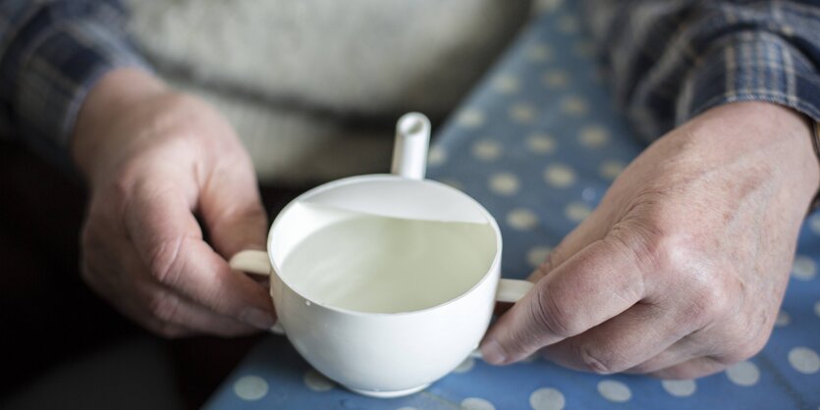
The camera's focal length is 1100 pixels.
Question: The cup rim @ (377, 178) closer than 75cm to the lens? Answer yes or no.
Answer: Yes

